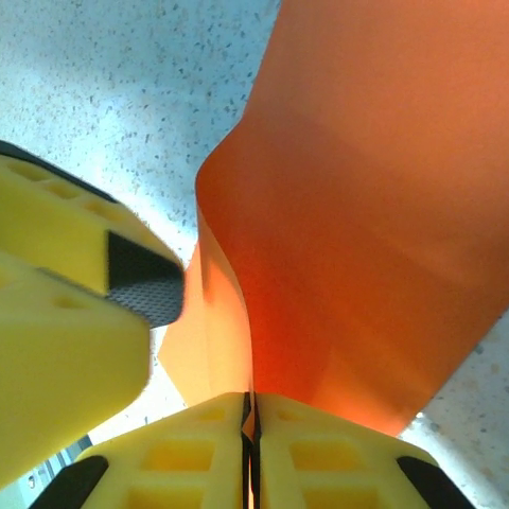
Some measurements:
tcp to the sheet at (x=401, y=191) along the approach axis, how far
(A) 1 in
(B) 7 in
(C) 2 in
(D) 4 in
(A)

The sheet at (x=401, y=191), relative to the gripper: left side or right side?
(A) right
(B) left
(A)

